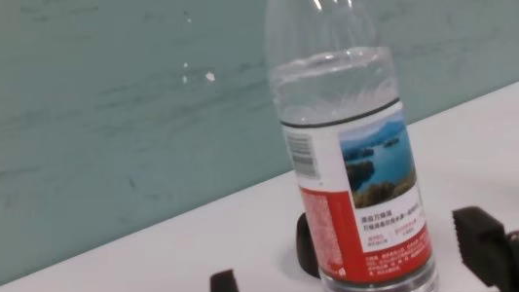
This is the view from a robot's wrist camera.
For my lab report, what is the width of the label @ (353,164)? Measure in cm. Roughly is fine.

6 centimeters

